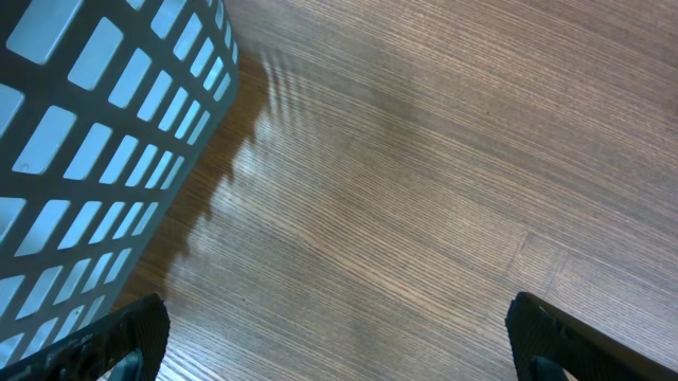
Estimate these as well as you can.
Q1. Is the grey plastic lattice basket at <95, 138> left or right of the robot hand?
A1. left

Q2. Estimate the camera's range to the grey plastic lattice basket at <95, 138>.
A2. 5.7 inches

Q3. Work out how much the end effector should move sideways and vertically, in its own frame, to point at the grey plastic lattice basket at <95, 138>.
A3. left 4.1 inches, up 1.1 inches

